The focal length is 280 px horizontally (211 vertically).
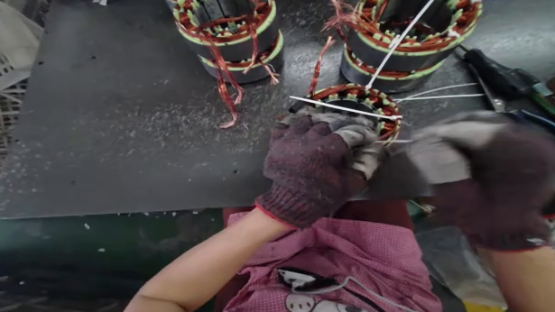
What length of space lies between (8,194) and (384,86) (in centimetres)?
54.4

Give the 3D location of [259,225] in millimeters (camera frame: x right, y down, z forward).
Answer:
(-18, 91, 279)

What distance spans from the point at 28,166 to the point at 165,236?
2.564 feet

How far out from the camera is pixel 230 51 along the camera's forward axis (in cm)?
35.0

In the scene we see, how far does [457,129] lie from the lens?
0.20 metres

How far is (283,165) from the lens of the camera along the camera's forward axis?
0.870 ft

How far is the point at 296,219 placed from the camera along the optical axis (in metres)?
0.26

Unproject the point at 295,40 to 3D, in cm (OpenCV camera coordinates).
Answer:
(2.7, -23.3, 42.7)

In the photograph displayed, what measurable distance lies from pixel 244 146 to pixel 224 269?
0.19 metres

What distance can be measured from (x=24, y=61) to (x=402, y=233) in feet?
2.60

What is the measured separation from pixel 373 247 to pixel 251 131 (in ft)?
1.11

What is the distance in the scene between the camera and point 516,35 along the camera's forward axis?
0.40 metres

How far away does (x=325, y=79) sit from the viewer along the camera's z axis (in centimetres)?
46.1

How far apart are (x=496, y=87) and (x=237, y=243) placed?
39.0cm

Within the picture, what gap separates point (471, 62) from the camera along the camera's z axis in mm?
378

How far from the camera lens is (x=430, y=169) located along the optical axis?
0.688 feet

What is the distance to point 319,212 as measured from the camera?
258mm

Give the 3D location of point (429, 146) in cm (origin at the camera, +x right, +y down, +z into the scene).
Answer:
(10.7, -0.9, 20.7)
